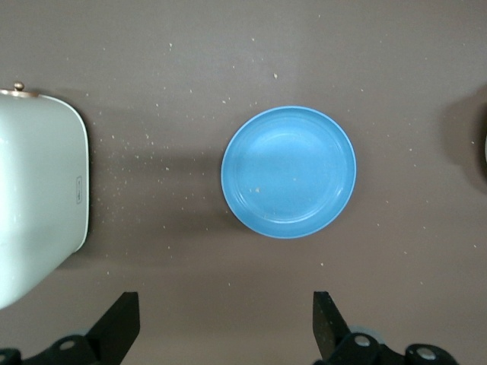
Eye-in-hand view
by how far is the cream toaster located at x=38, y=190 above or below the gripper axis in the wrist cam image
I need it in centimetres. Tell me briefly.
Answer:
Around 4.5 cm up, I think.
My fingers vs the blue plate located at x=289, y=172: how far apart, left to right, in centimetres? Tell me briefly.
Answer:
About 7.5 cm to the right, I think.
How far is it, along the gripper's heading, from the fingertips to the blue plate located at x=289, y=172, in centimetres? Tell me briefly.
Answer:
Looks like 28.8 cm.
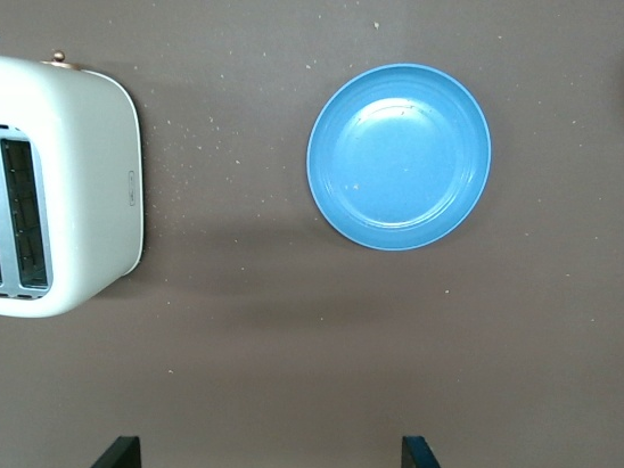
by how far is the white toaster located at x=37, y=183 above or below the gripper axis in the wrist cam image
I need it in centimetres. Tell me briefly.
Answer:
Around 12.2 cm up, I think.
My fingers vs the blue plate located at x=400, y=155: how far apart, left to right, in centimetres? Tell me briefly.
Answer:
About 12.0 cm to the right, I think.
How far is it, along the gripper's heading, from the fingertips to the blue plate located at x=400, y=155, in centimetres? Tell me briefly.
Answer:
Looks like 34.3 cm.
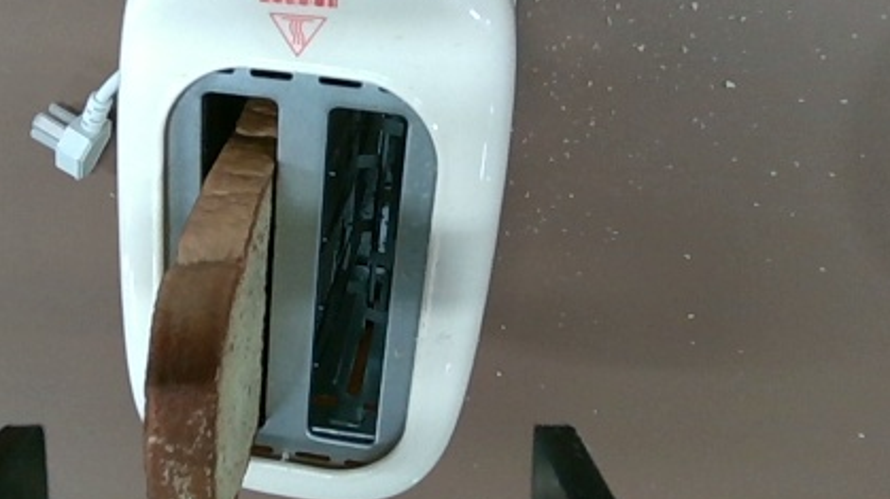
by how far is the white toaster located at x=328, y=162 above or below the gripper axis in the wrist cam image
I need it in centimetres. Tell me briefly.
Answer:
Around 4.3 cm up, I think.
My fingers vs the white toaster located at x=328, y=162: how far apart, left to right, in centimetres? Tell me briefly.
Answer:
About 0.5 cm to the right, I think.
How far is it, along the gripper's heading, from the fingertips to the white toaster located at x=328, y=162, in centimetres? Tell me briefly.
Answer:
Looks like 10.8 cm.
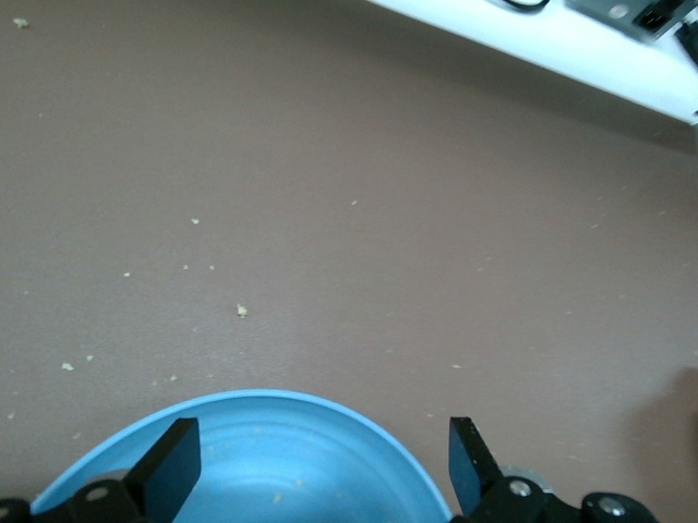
by how far is the blue plate located at x=273, y=463 above or below the gripper axis in the wrist cam image
I need it in centimetres. Tell me briefly.
Answer:
Around 2.7 cm down, I think.
My fingers vs the blue plate located at x=273, y=463: how far apart, left to right, in centimetres? Tell me briefly.
Answer:
About 2.5 cm to the left, I think.
How far is it, along the gripper's heading, from the fingertips to the blue plate located at x=273, y=463, in centimetres? Tell me briefly.
Answer:
Looks like 1.9 cm.
